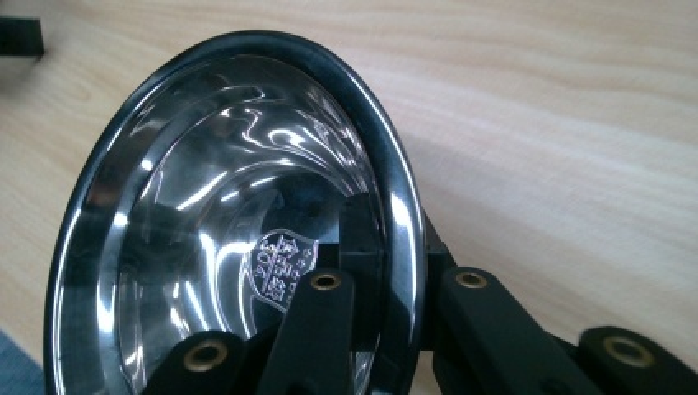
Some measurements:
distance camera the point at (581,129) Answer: I'd estimate 0.156 meters.
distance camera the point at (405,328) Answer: I'd estimate 0.069 meters.
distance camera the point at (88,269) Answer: I'd estimate 0.120 meters.
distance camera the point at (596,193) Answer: I'd estimate 0.146 meters.
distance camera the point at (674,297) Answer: I'd estimate 0.130 meters.
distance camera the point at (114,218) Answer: I'd estimate 0.130 meters.
